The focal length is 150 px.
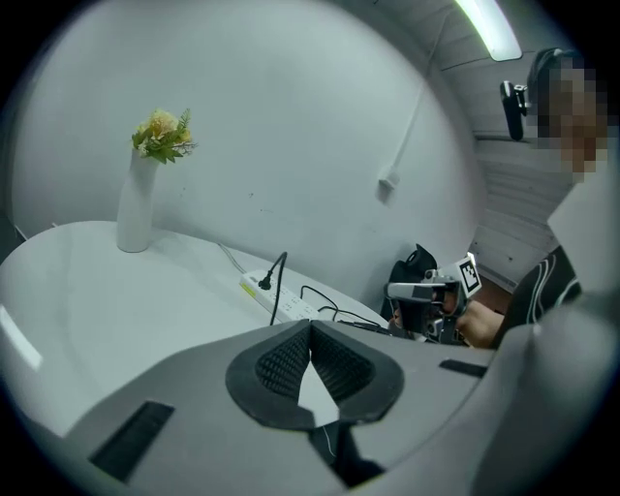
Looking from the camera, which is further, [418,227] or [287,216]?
[418,227]

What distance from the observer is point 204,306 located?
0.823ft

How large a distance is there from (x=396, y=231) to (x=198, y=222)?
99.7 cm

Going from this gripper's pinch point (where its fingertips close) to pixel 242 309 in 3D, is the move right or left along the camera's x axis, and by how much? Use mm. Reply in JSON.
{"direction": "left", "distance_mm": 162}

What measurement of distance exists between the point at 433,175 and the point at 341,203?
2.491ft

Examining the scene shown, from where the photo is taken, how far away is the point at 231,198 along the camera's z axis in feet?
1.582

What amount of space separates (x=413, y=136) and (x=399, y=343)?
1.024 meters

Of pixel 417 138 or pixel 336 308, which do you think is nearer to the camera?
pixel 336 308

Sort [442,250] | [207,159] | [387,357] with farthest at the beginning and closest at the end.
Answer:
1. [442,250]
2. [207,159]
3. [387,357]

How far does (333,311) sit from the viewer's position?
464 mm

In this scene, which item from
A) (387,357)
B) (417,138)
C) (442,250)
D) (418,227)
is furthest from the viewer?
(442,250)

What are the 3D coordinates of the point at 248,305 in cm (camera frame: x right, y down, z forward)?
(-14.8, 13.8, 32.1)

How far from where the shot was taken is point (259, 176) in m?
0.488

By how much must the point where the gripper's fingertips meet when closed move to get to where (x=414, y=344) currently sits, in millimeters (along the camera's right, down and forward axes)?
(44, -5, -54)

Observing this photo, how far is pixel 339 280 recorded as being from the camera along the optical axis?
2.583 feet

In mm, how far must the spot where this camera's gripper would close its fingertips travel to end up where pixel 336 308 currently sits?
415

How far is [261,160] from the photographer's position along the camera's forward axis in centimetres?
46.8

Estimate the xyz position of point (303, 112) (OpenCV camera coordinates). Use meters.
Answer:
(-0.026, -0.521, 0.441)

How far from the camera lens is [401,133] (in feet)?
1.900

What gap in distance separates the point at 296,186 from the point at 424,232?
96.5 cm

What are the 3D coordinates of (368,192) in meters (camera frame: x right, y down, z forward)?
(0.279, -0.269, 0.649)

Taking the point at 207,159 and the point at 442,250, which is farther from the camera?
the point at 442,250

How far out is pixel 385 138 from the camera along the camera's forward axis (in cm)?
56.7

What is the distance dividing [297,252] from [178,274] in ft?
1.487

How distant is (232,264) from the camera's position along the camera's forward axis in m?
0.433

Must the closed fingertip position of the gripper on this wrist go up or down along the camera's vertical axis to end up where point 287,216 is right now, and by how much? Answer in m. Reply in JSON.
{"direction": "up", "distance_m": 0.181}

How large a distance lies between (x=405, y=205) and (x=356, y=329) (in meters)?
0.901
